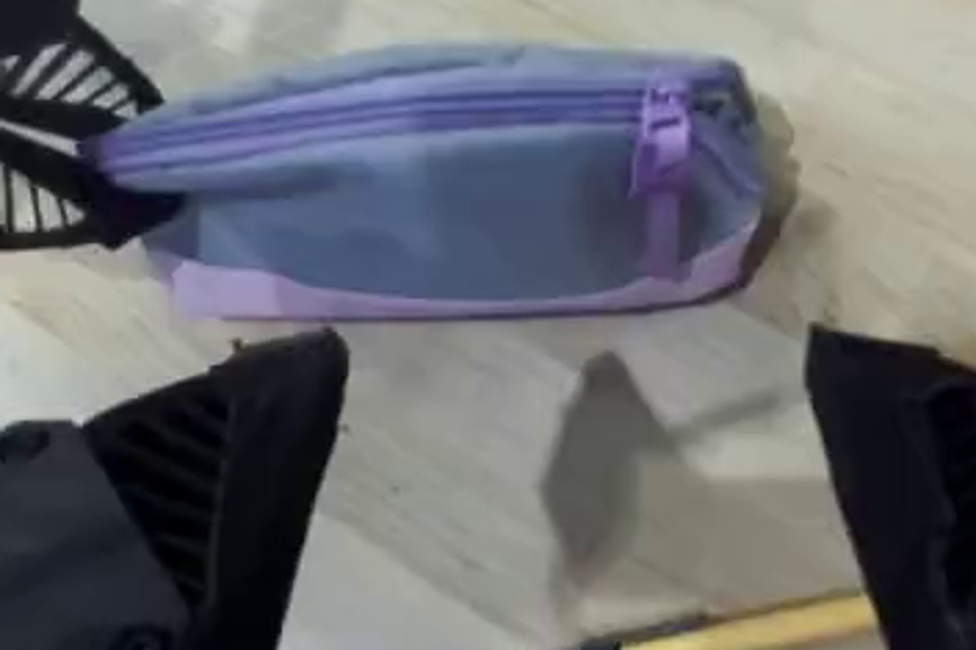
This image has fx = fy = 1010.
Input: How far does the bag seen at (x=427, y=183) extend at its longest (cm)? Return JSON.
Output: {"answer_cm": 18.9}
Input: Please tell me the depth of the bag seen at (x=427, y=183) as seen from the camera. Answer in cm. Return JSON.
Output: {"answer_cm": 28.1}
